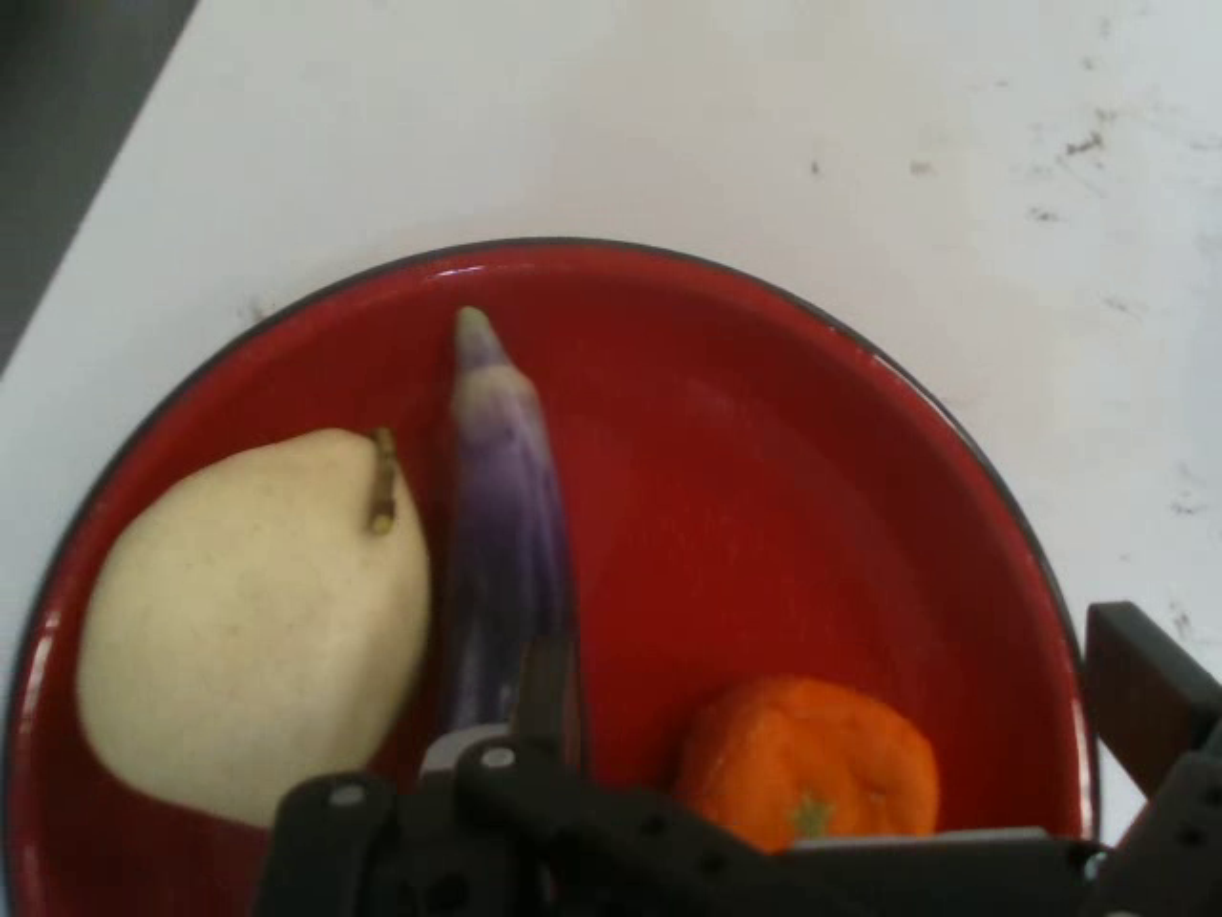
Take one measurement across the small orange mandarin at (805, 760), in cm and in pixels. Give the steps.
Actual size ≈ 5.6 cm
Edges: (678, 775), (932, 747)
Size in the image = √((932 - 678)² + (775 - 747)²) = 256 px
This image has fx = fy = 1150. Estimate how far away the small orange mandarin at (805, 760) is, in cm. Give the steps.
Distance = focal length · actual size / size in the image = 1150 · 5.6 / 256 = 25.2 cm
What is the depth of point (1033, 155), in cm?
33.1
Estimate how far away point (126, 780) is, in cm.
24.1
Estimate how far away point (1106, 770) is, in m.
0.284
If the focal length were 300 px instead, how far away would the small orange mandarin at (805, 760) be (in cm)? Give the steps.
Distance = focal length · actual size / size in the image = 300 · 5.6 / 256 = 6.6 cm
